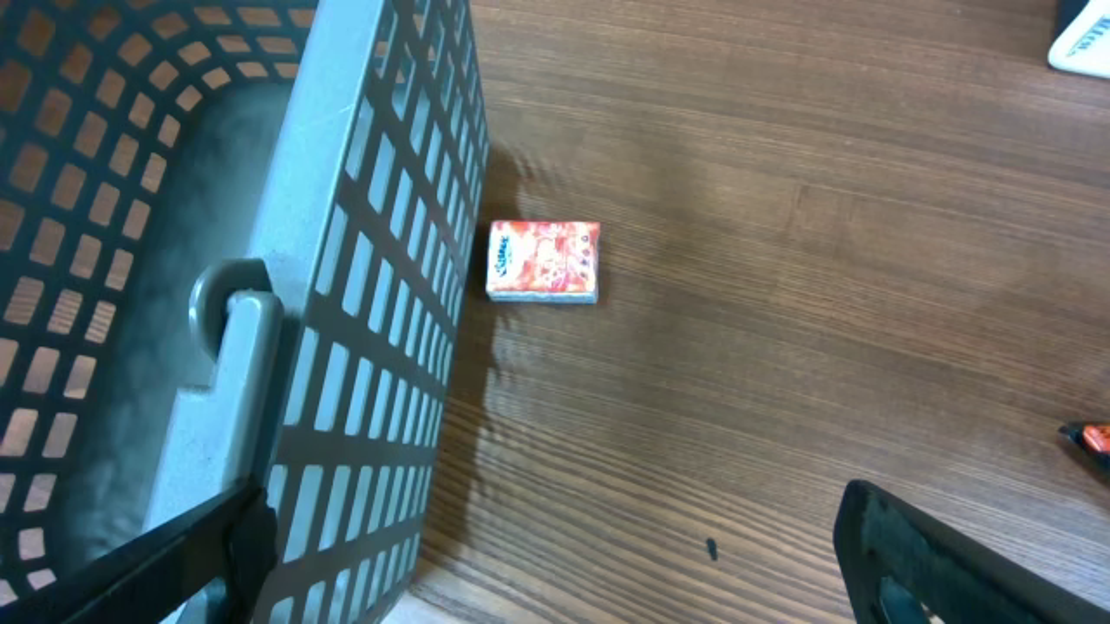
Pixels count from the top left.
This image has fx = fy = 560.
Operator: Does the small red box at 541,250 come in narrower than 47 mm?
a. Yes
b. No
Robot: b
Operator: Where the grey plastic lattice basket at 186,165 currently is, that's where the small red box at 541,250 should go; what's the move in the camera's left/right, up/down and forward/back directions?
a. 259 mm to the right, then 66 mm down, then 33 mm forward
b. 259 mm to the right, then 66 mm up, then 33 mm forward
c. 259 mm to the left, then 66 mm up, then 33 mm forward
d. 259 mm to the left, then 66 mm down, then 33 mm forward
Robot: c
